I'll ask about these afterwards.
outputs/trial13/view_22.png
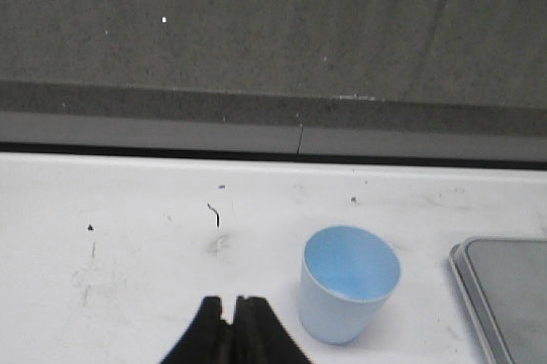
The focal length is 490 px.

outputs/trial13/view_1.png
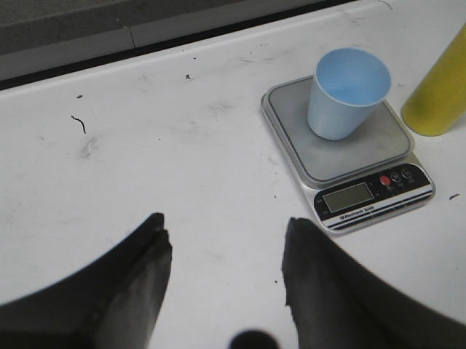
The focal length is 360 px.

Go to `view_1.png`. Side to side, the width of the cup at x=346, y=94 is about 7.0 cm.
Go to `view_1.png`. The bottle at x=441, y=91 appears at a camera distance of 41.1 cm.
